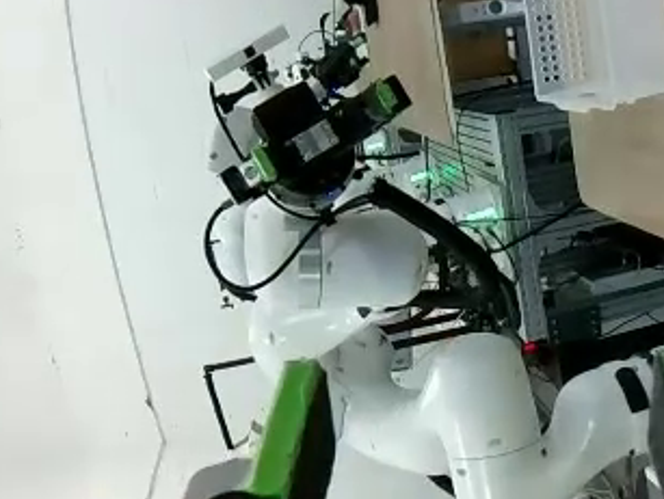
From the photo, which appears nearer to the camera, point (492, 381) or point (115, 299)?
point (492, 381)

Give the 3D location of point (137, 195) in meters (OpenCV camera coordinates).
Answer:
(-1.124, -0.295, 4.439)

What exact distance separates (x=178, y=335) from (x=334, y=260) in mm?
4035

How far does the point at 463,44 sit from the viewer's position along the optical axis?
356.3 centimetres

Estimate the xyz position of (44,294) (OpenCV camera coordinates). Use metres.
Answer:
(-1.705, 0.285, 4.455)

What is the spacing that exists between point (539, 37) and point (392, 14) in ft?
4.54

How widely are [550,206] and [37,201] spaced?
10.508ft

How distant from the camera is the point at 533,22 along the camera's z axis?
0.85m

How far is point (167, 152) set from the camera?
4421 mm

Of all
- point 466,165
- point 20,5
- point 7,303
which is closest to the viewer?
point 466,165

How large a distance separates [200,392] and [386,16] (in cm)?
303.1

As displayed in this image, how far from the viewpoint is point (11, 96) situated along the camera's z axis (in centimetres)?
422.2

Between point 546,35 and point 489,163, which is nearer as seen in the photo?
point 546,35

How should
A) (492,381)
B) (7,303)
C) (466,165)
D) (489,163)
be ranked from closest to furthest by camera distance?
1. (492,381)
2. (489,163)
3. (466,165)
4. (7,303)

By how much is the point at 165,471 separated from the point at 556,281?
3038 mm

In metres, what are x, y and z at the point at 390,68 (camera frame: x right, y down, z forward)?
(0.171, -0.549, 2.340)

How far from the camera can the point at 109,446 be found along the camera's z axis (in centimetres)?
464.7

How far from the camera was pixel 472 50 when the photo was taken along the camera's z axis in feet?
11.73

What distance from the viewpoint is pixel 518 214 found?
1.81 metres

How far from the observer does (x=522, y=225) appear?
1.80m

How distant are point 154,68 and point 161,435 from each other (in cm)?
218.2

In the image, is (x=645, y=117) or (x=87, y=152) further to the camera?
(x=87, y=152)

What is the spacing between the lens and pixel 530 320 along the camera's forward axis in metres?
1.85
